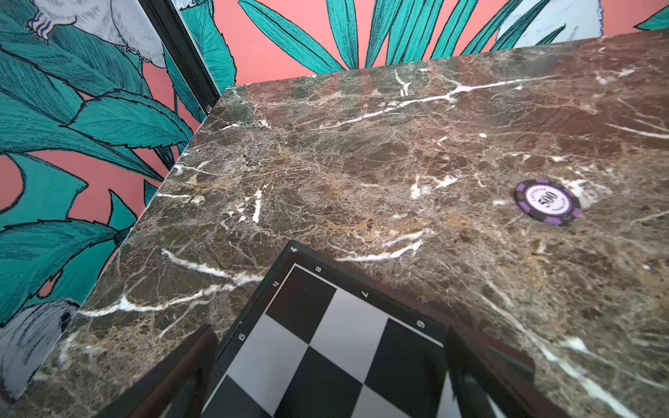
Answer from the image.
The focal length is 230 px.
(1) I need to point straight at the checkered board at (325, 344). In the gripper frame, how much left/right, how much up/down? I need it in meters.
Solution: Left 0.001m, down 0.030m.
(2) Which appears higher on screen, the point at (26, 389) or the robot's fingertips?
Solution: The robot's fingertips.
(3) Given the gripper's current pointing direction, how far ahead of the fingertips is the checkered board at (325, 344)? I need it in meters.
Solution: 0.016m.
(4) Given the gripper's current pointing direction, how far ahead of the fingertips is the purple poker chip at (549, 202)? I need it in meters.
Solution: 0.096m.
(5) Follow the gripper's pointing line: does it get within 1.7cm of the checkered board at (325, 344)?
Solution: No.
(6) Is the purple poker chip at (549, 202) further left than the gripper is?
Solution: No.
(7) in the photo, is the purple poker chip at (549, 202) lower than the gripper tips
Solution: No.
